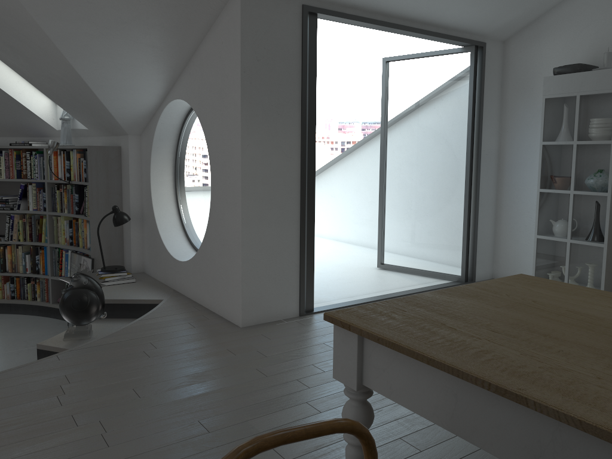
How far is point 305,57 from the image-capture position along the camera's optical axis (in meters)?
4.03

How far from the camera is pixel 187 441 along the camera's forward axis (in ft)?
7.73

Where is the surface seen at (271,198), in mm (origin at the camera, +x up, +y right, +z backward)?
(112, -258, -3984)

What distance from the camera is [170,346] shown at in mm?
3534

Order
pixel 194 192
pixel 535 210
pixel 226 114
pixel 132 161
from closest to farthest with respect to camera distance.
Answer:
pixel 226 114, pixel 535 210, pixel 132 161, pixel 194 192

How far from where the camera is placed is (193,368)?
125 inches

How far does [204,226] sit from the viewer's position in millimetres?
20232

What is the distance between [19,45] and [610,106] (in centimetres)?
2447

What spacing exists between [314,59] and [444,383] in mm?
3276

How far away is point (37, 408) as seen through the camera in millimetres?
2652

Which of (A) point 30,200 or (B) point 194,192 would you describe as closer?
(A) point 30,200

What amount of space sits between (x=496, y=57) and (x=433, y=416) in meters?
4.81

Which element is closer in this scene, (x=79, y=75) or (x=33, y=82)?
(x=79, y=75)

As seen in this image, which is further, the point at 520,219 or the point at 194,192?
the point at 194,192

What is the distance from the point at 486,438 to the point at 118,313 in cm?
408

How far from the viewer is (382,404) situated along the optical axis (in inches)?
107

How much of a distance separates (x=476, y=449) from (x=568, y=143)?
3116mm

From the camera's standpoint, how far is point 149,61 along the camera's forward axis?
171 inches

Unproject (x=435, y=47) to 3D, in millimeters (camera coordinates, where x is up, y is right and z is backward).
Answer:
(5835, 4566, -18610)

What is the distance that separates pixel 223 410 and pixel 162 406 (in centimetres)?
32

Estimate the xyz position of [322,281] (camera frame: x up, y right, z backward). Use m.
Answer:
(-0.69, 0.17, -5.44)

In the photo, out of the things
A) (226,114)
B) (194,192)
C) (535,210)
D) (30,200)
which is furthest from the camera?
(194,192)

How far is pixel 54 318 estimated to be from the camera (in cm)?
635
